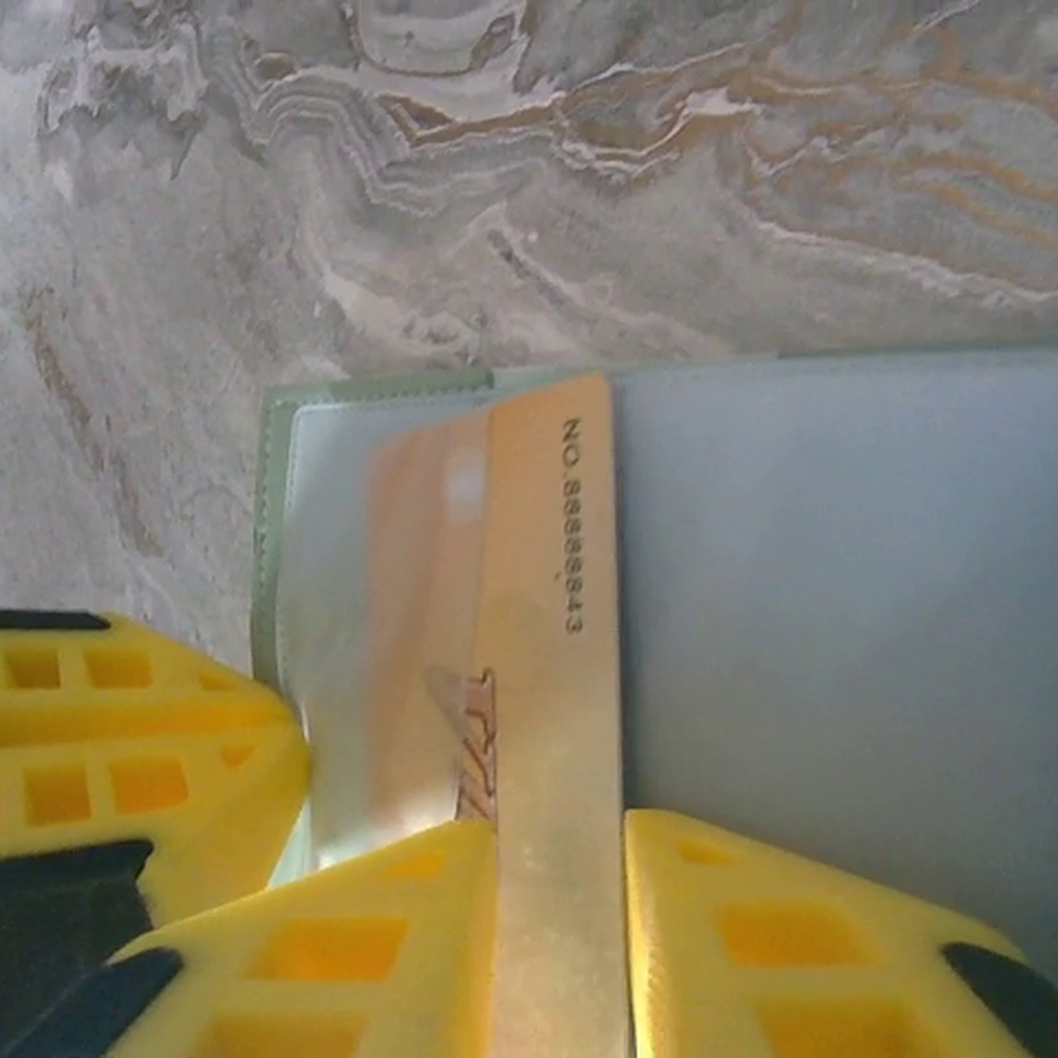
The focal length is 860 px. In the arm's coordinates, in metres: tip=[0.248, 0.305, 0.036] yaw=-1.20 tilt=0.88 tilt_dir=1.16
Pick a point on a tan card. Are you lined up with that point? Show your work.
Tan card: pixel (549, 662)
Spot straight below the gripper: (606, 842)
Error right in the image ≈ -0.008 m
Error up in the image ≈ 0.020 m
Image right, in the arm's axes = (cos(yaw), sin(yaw)) = (cos(-1.20), sin(-1.20)) = (0.362, -0.932)
Image up, in the arm's axes = (-sin(yaw), cos(yaw)) = (0.932, 0.362)
Move = error right · image right + error up · image up = -0.008 · (0.362, -0.932) + 0.020 · (0.932, 0.362) = (0.016, 0.015) m
New position = tip + move = (0.248, 0.305) + (0.016, 0.015) = (0.264, 0.320) m
Distance to move = √(0.016² + 0.015²) = 0.022 m
Lined up (within 0.02 m)? 0.022 ≥ 0.02, so no
